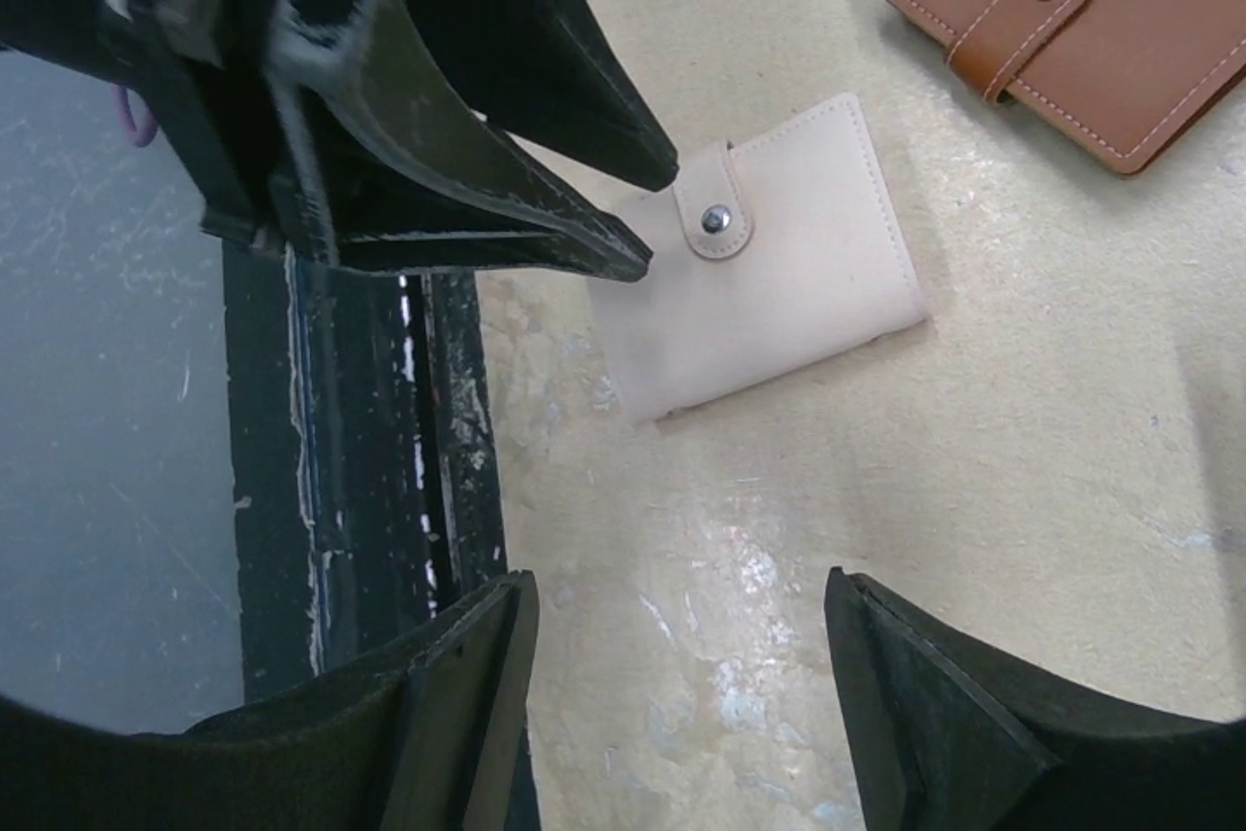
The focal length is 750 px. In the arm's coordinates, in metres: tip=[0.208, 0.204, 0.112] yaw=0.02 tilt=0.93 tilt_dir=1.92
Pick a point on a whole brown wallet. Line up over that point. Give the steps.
Whole brown wallet: at (1118, 64)
Going straight down, the gripper lands at: (815, 520)
Error right in the image ≈ 0.090 m
Error up in the image ≈ 0.124 m
Image right, in the arm's axes = (cos(yaw), sin(yaw)) = (cos(0.02), sin(0.02)) = (1.000, 0.020)
Image up, in the arm's axes = (-sin(yaw), cos(yaw)) = (-0.020, 1.000)
Move = error right * image right + error up * image up = 0.090 * (1.000, 0.020) + 0.124 * (-0.020, 1.000) = (0.088, 0.126) m
New position = tip + move = (0.208, 0.204) + (0.088, 0.126) = (0.296, 0.330) m
Distance to move = sqrt(0.088^2 + 0.126^2) = 0.154 m
Lined up before moving (within 0.02 m)? 0.154 >= 0.02, so no
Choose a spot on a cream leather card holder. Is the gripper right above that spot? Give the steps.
Cream leather card holder: at (777, 284)
Going straight down, the gripper lands at: (815, 520)
Error right in the image ≈ -0.007 m
Error up in the image ≈ 0.075 m
Image right, in the arm's axes = (cos(yaw), sin(yaw)) = (cos(0.02), sin(0.02)) = (1.000, 0.020)
Image up, in the arm's axes = (-sin(yaw), cos(yaw)) = (-0.020, 1.000)
Move = error right * image right + error up * image up = -0.007 * (1.000, 0.020) + 0.075 * (-0.020, 1.000) = (-0.009, 0.075) m
New position = tip + move = (0.208, 0.204) + (-0.009, 0.075) = (0.199, 0.279) m
Distance to move = sqrt((-0.009)^2 + 0.075^2) = 0.076 m
Lined up (within 0.02 m)? 0.076 >= 0.02, so no
